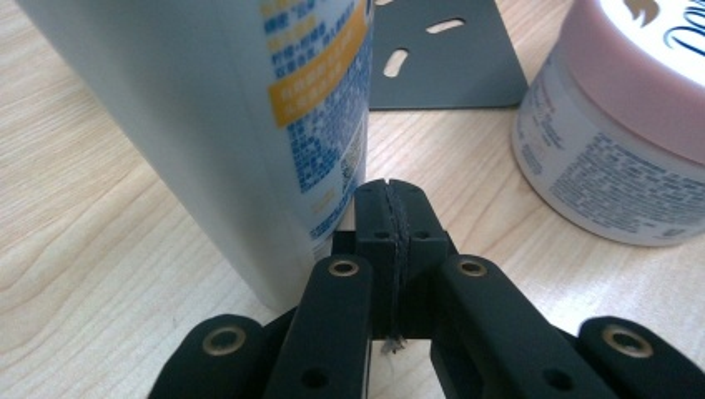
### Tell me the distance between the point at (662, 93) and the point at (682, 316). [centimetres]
Close to 8.6 centimetres.

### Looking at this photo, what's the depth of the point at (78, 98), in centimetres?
That's 18.4 centimetres.

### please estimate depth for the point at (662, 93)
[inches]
Around 3.9 inches.

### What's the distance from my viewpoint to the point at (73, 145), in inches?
It's 6.6 inches away.

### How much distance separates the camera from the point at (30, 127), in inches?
Somewhere near 6.9 inches.

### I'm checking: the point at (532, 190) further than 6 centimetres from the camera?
yep

